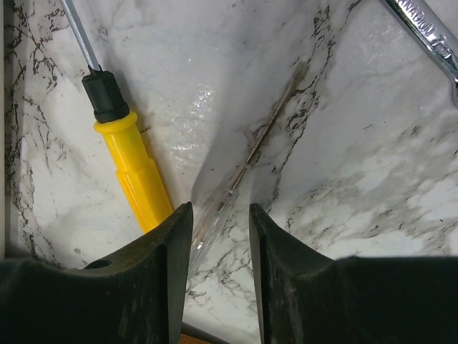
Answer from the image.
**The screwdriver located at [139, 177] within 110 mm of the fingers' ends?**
Yes

